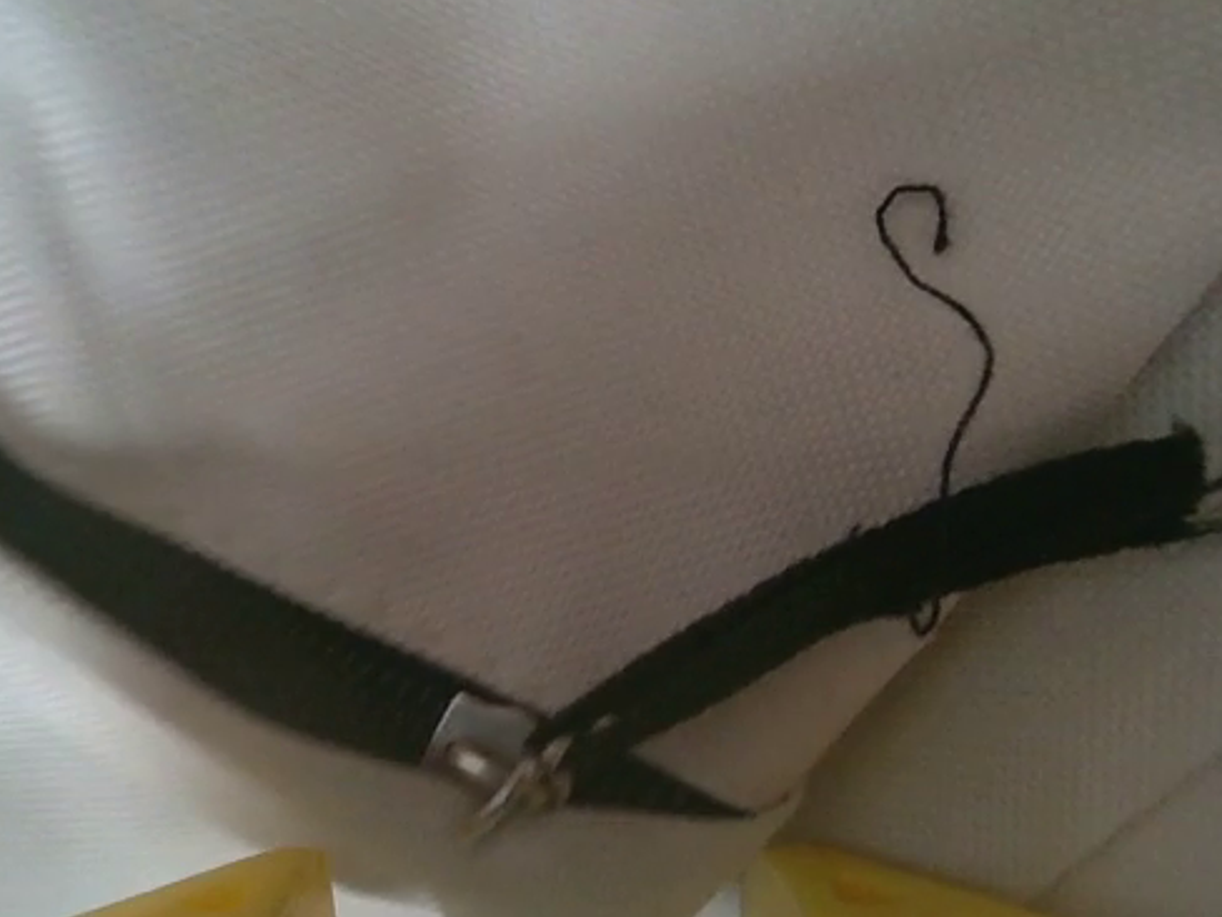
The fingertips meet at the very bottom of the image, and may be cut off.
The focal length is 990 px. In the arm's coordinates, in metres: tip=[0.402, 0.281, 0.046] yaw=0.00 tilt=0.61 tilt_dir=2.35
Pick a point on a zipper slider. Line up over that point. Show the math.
Zipper slider: at (497, 760)
Where the gripper would land: (548, 887)
Gap right in the image ~ -0.003 m
Gap up in the image ~ 0.012 m
Image right, in the arm's axes = (cos(yaw), sin(yaw)) = (cos(0.00), sin(0.00)) = (1.000, 0.000)
Image up, in the arm's axes = (-sin(yaw), cos(yaw)) = (0.000, 1.000)
Move = gap right * image right + gap up * image up = -0.003 * (1.000, 0.000) + 0.012 * (0.000, 1.000) = (-0.003, 0.012) m
New position = tip + move = (0.402, 0.281) + (-0.003, 0.012) = (0.399, 0.293) m
Length of the move = sqrt((-0.003)**2 + 0.012**2) = 0.012 m
Lined up to begin with (within 0.02 m)? 0.012 < 0.02, so yes
